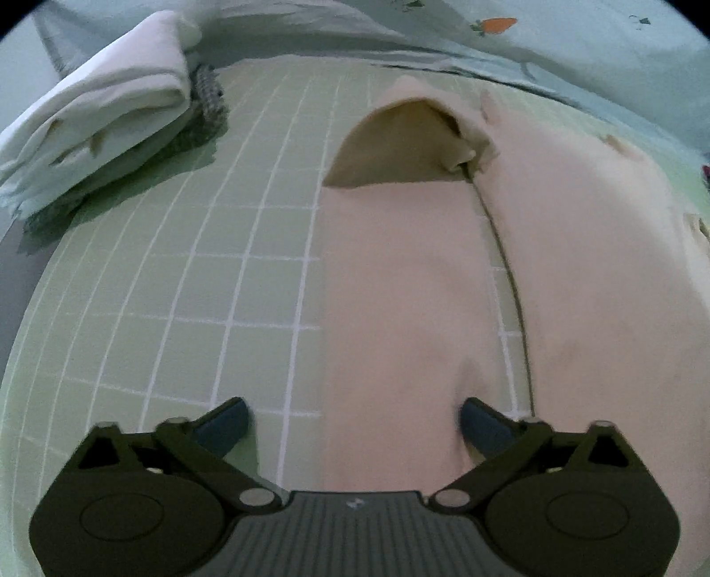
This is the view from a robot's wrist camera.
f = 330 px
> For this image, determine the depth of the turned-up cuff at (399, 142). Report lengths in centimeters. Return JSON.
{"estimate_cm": 20.4}
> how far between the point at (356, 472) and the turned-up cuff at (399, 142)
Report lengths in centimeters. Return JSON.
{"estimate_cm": 20.2}
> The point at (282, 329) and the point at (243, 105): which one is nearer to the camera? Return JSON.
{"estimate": "point at (282, 329)"}
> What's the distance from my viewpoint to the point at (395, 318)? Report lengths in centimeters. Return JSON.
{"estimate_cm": 17.3}
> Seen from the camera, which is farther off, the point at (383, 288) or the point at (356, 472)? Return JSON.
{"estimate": "point at (383, 288)"}
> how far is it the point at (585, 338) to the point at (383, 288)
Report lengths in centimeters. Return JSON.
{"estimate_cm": 12.9}
